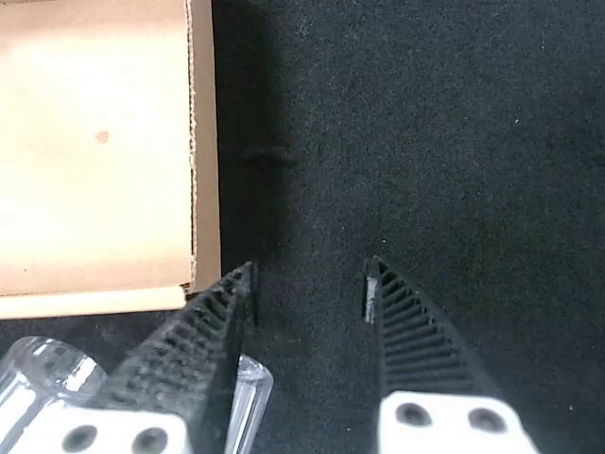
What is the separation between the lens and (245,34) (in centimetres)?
19.4

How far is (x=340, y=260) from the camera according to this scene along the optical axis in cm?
17.9

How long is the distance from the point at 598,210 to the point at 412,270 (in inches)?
3.13

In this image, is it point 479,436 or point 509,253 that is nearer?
point 479,436

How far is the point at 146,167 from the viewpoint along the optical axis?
0.612ft

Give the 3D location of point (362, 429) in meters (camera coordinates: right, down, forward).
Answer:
(0.026, 0.083, 0.172)

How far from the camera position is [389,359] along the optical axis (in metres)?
0.098

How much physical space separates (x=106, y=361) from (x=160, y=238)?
0.055 m

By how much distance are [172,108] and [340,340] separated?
0.404 feet

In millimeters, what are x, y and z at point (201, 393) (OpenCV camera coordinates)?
(-19, 34, 84)

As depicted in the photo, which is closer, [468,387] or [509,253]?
[468,387]

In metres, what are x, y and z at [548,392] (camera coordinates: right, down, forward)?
(0.099, 0.068, 0.170)

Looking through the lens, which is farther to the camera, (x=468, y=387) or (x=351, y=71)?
(x=351, y=71)

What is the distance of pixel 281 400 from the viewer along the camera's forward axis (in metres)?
0.174

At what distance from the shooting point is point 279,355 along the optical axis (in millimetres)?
176

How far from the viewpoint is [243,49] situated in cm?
19.3

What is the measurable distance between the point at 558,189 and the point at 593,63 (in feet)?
0.189

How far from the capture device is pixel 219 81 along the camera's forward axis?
7.53 inches

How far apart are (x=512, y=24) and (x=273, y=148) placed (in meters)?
0.117

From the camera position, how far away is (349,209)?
0.595 feet

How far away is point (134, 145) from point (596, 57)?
0.203m
